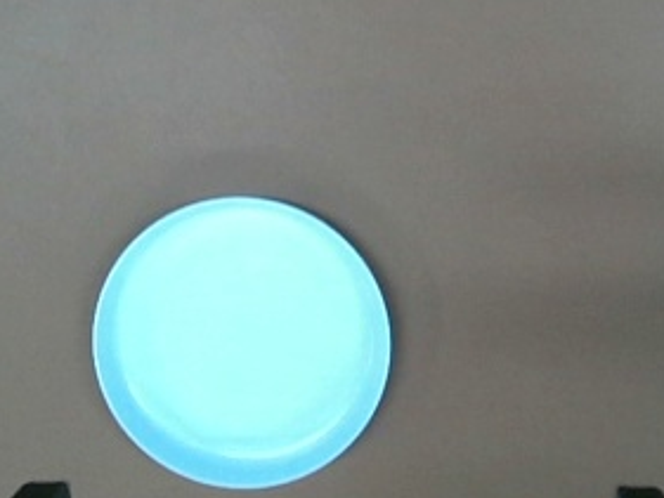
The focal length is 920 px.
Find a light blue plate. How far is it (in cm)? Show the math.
Position in the image: (242, 329)
Endpoints: (137, 238), (345, 446)
Span in pixels = √((345 − 137)² + (446 − 238)²) = 294 px
True span ≈ 18.7 cm
Distance = focal length × true span ÷ span in pixels = 920 × 18.7 ÷ 294 = 58.5 cm
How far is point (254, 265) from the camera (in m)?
0.584
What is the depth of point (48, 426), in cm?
59.6
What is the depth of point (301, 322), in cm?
58.7
